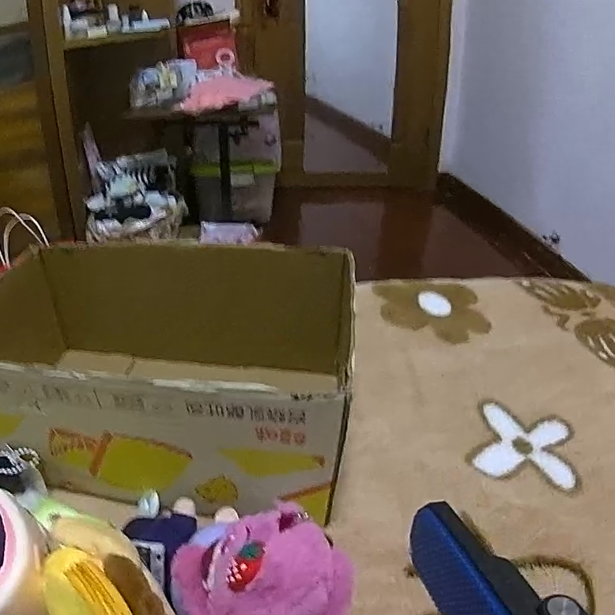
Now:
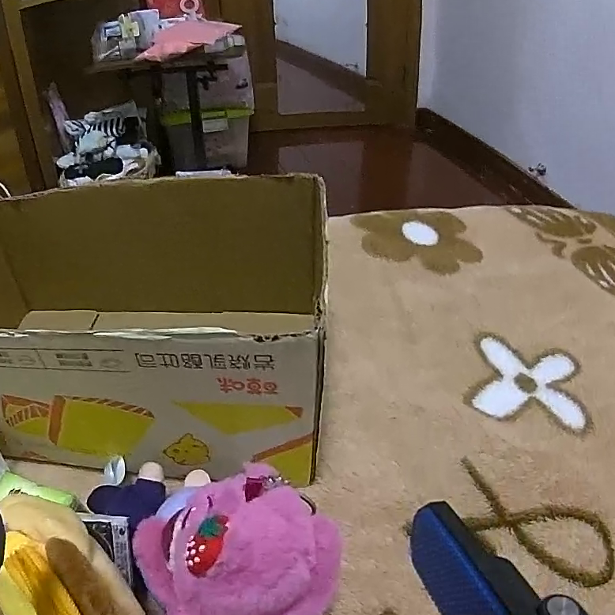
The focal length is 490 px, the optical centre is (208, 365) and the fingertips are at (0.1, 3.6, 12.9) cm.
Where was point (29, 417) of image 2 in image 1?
[74, 449]
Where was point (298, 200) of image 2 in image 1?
[329, 272]
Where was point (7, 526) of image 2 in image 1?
[61, 540]
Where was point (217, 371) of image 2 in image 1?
[256, 421]
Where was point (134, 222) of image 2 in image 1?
[177, 280]
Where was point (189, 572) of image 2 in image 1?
[228, 588]
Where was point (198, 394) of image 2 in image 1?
[235, 440]
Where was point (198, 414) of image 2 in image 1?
[233, 458]
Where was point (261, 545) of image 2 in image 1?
[291, 568]
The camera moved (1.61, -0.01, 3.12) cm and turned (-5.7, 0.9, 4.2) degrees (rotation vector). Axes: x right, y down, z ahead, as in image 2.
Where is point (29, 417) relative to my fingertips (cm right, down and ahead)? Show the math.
Match in image 1: (74, 449)
Lens distortion: too large to triangulate
Estimated depth ≈ 24.7 cm
Right of the camera ≈ -9.5 cm
Down from the camera ≈ 2.8 cm
Offset = (right, down, depth) − fingertips = (-9.5, 2.8, 24.7) − (0.1, 3.6, 12.9) = (-9.6, -0.8, 11.8) cm
Between the fingers? no
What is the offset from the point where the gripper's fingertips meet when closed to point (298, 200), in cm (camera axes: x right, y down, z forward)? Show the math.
Match in image 1: (329, 272)
Lens distortion: small
Corrected for the turn = (329, 272) rotated by (5.7, -0.9, -4.2) degrees = (315, 212)
Disparity in x = 315 − 298 = 17 px
Pixels from centre = 315 − 208 = 107 px
Depth = (focal length × move right − pixels from centre × move ahead) / disparity = (490 × 1.61 − 107 × 3.12) / 17 = (788.9 − 333.84) / 17 = 455.06 / 17 = 26.8 cm
Right of the camera ≈ 5.2 cm
Down from the camera ≈ -9.6 cm
Offset = (right, down, depth) − fingertips = (5.2, -9.6, 26.8) − (0.1, 3.6, 12.9) = (5.1, -13.2, 13.9) cm
Between the fingers? no
